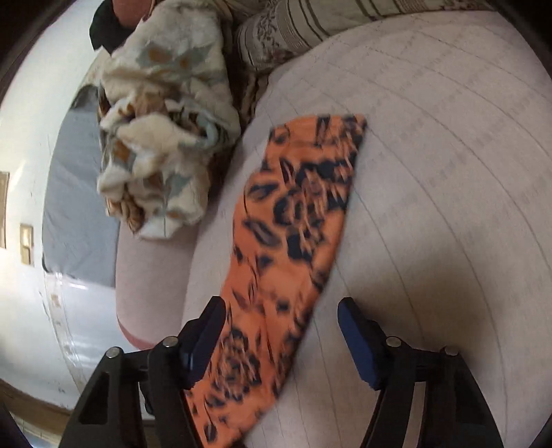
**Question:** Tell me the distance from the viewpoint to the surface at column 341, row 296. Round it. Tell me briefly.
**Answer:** Maybe 12 cm.

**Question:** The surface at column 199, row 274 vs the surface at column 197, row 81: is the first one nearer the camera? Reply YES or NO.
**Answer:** NO.

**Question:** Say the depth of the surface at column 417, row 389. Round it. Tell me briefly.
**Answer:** Somewhere near 7 cm.

